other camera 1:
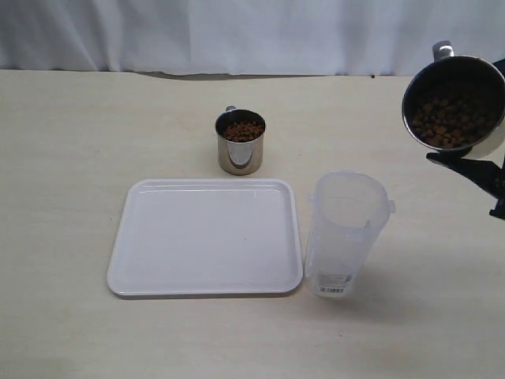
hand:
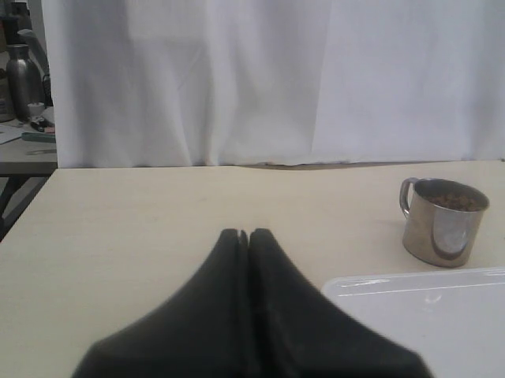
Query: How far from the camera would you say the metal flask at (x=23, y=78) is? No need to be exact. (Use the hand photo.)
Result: 35 inches
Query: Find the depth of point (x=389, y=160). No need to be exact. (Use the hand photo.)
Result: 29 inches
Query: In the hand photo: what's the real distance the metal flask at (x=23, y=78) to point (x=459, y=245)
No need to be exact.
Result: 36 inches
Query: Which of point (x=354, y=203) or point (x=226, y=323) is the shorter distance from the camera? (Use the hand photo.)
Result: Point (x=226, y=323)
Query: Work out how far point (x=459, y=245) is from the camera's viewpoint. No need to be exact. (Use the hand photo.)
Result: 18 inches
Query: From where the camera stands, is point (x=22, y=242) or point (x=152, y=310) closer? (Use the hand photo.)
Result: Point (x=152, y=310)
